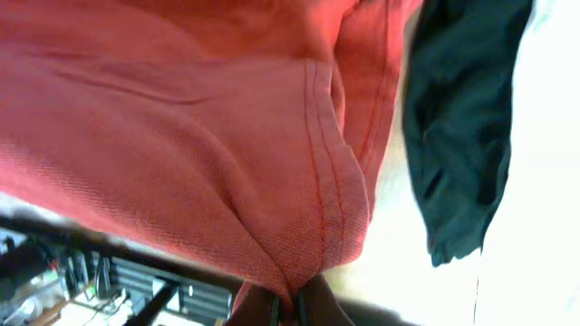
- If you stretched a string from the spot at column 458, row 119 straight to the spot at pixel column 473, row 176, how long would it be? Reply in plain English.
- It's about 0.064 meters.
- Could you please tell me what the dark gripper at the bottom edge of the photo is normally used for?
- Grasping and holding objects
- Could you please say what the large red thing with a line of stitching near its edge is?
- It is a piece of red fabric, possibly a garment.
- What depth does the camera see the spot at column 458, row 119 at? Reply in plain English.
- Roughly 0.273 meters from the viewpoint.
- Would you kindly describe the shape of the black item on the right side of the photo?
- It is a long, narrow strip with slightly uneven edges.
